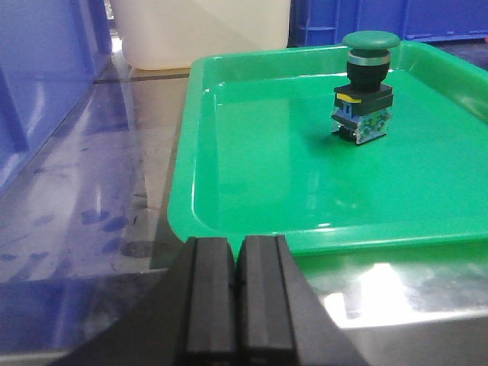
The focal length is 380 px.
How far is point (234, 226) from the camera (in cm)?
21.8
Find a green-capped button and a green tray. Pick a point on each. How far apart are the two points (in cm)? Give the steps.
Green-capped button: at (363, 40), depth ≈ 25.5 cm
Green tray: at (263, 168), depth ≈ 27.0 cm
Gap in the image plane ≈ 10.9 cm
Depth gap = 27.0 - 25.5 = 1.5 cm
Total distance = √(gap in the image plane² + depth gap²) = √(10.9² + 1.5²) = 11.0 cm
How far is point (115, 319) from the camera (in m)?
0.165
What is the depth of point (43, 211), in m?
0.237
